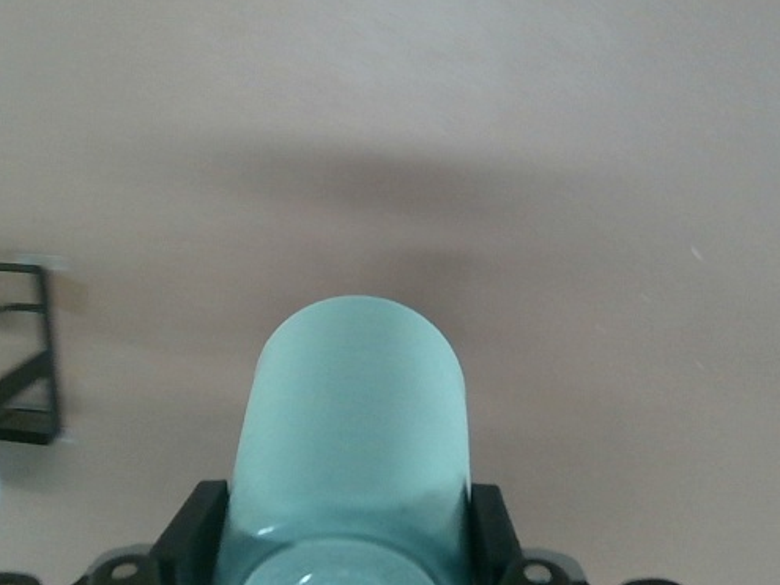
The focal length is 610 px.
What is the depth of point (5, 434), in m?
0.43
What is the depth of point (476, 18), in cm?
35.3
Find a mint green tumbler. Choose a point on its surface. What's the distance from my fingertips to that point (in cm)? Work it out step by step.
Where the fingertips would meet: at (352, 513), depth ≈ 16.4 cm
Mint green tumbler: at (342, 571), depth ≈ 12.2 cm
Ahead = object depth - fingertip depth = 12.2 - 16.4 = -4.2 cm
Right of the fingertips ≈ 0.1 cm
Down from the fingertips ≈ -0.4 cm
Total distance = √(ahead² + right² + down²) = √((-4.2)² + 0.1² + (-0.4)²) = 4.2 cm
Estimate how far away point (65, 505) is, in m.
0.47
